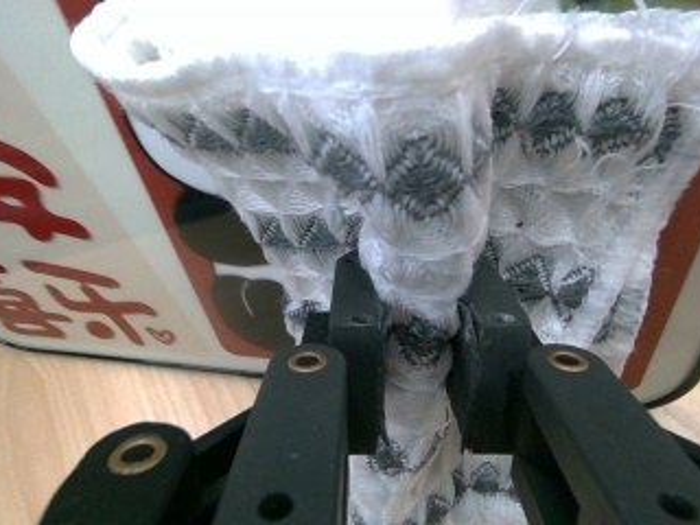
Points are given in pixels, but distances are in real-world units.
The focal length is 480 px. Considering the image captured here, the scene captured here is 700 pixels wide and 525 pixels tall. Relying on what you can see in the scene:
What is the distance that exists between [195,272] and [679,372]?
0.518 feet

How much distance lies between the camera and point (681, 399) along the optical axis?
152 millimetres

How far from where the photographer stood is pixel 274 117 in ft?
0.243

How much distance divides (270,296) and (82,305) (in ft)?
0.291

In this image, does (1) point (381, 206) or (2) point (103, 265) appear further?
(2) point (103, 265)

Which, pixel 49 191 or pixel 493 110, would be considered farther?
pixel 49 191

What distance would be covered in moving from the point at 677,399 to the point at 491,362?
0.120 meters

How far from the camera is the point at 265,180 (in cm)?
8.5

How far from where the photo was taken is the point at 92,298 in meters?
0.187

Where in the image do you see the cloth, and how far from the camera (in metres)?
[423,165], 0.068 metres

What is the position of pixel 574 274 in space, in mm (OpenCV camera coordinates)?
(43, 2, 90)

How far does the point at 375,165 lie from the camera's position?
69 millimetres

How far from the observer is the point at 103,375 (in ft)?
0.736

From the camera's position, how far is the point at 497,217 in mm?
87

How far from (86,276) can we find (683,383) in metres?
0.208

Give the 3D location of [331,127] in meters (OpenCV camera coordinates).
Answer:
(-0.003, -0.020, 0.069)

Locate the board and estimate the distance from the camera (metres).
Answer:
[29, 219], 0.158 metres

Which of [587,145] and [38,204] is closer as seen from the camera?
[587,145]

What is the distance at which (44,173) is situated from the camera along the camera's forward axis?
0.139 m
